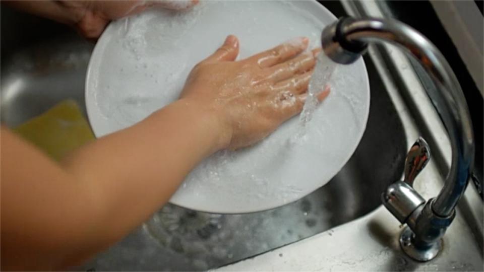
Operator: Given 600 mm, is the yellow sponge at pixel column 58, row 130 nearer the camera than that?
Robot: No
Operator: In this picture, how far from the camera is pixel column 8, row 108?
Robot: Roughly 115.0 cm
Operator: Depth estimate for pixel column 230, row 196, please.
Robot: Roughly 86.9 cm
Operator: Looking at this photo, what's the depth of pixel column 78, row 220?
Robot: Roughly 70.4 cm
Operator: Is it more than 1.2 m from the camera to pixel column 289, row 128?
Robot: No
